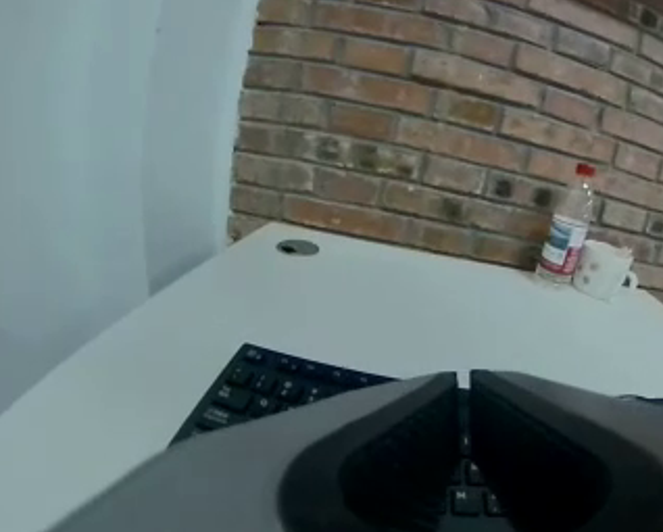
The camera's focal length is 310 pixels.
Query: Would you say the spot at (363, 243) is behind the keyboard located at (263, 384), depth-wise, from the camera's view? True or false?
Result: true
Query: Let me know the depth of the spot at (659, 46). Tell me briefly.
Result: Around 28.1 cm.
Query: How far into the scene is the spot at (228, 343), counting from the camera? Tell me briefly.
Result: Estimated at 30.9 cm.
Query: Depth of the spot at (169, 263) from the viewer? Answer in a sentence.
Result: The spot at (169, 263) sits about 53.8 cm away.
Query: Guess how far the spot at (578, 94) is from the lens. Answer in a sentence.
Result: Its depth is about 37.8 cm.
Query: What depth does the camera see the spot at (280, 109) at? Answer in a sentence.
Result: That's 54.0 cm.
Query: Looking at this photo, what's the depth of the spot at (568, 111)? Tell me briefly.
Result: Depth: 39.5 cm.
